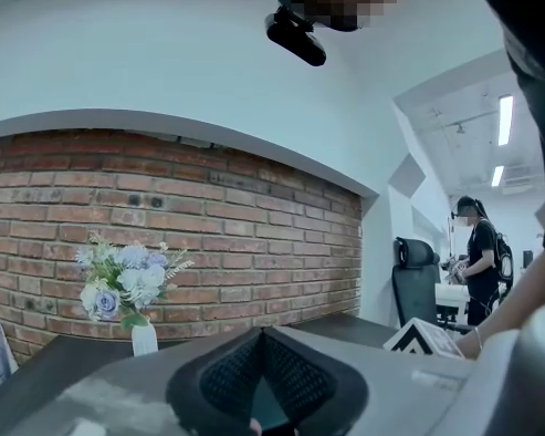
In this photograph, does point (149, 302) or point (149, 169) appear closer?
point (149, 302)

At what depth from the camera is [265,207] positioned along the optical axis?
0.639 meters

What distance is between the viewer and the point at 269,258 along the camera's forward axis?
0.608m

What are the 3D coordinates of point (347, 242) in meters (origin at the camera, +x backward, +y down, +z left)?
(-0.865, 0.127, -0.408)

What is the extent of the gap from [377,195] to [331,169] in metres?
0.417

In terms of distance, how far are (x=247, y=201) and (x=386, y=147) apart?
0.878 metres

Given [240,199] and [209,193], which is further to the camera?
[240,199]

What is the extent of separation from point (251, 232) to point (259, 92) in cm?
52.4

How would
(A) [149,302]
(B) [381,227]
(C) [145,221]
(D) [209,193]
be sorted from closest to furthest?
(A) [149,302]
(C) [145,221]
(D) [209,193]
(B) [381,227]

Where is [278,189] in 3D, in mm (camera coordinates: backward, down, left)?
(-684, -115, -23)

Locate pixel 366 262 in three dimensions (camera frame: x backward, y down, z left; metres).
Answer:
(-0.888, 0.246, -0.550)

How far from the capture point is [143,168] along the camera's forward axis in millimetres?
435

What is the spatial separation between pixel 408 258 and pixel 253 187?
2.477 feet

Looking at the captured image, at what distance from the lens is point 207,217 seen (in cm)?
51.8

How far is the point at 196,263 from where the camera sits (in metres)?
0.472

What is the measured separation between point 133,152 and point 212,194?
303 millimetres

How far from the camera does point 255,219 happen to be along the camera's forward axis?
60.8cm

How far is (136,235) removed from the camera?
39.6cm

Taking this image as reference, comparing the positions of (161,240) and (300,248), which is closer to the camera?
(161,240)

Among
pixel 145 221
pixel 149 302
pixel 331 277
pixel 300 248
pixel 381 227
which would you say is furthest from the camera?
pixel 381 227

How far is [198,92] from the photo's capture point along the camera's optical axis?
1.420ft

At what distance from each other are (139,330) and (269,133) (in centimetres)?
66.9

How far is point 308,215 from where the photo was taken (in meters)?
0.748
